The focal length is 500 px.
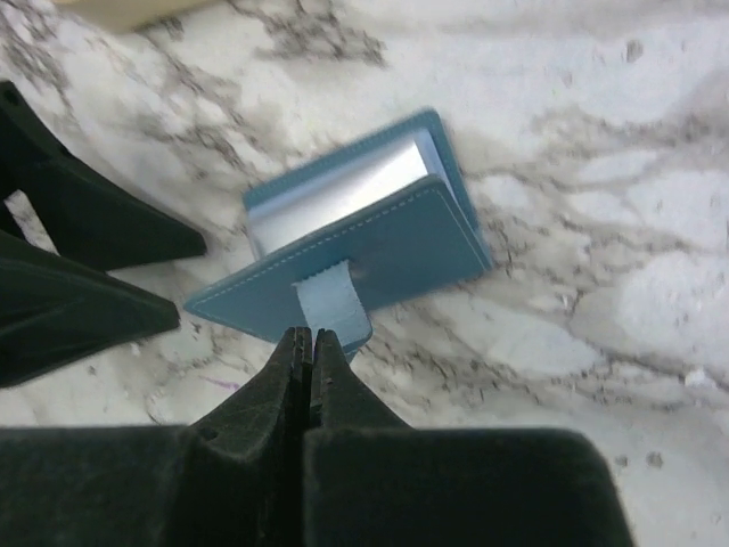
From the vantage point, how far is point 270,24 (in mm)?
255

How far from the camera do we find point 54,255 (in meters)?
0.180

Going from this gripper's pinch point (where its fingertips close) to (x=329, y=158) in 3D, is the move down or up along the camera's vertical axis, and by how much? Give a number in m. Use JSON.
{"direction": "up", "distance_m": 0.076}

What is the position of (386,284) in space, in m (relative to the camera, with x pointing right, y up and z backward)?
(0.009, -0.004, -0.199)

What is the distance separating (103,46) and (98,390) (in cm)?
21.0

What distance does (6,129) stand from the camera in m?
0.213

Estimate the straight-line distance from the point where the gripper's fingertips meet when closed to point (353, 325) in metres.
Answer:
0.020

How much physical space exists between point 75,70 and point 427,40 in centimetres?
21.9

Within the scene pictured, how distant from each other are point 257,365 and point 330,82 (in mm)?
150

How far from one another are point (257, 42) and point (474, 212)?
145 millimetres

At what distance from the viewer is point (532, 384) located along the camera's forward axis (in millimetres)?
220

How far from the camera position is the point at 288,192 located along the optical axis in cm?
24.6

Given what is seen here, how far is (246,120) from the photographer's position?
26.0 cm

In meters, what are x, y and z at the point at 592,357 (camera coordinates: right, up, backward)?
(0.096, -0.035, -0.213)

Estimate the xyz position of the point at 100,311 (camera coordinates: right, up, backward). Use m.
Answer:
(-0.105, -0.015, -0.190)

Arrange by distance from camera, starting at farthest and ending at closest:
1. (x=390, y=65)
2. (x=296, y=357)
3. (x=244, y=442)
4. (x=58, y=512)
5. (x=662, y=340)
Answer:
(x=390, y=65), (x=662, y=340), (x=296, y=357), (x=244, y=442), (x=58, y=512)

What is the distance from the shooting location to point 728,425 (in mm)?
200

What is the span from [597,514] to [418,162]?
198mm

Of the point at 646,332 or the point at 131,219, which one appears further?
the point at 131,219

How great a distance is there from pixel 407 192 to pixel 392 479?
5.13 inches

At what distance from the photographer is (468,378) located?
228 millimetres

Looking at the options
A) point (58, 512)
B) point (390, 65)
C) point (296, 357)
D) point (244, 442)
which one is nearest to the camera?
point (58, 512)

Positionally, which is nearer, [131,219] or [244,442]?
[244,442]

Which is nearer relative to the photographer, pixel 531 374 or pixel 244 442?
pixel 244 442

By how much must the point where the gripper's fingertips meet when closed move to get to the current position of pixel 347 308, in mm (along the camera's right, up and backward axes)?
(9, 8, -18)

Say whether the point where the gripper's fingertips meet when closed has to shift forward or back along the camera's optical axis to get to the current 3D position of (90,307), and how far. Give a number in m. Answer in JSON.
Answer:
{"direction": "forward", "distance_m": 0.039}

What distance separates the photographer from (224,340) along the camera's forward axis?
10.46 inches
